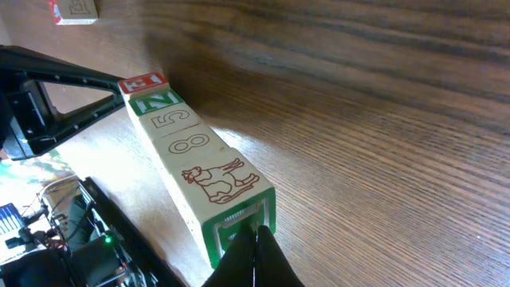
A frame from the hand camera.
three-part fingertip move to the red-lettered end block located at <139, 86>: 7.8 centimetres left, 3.3 centimetres up, 10.2 centimetres forward.
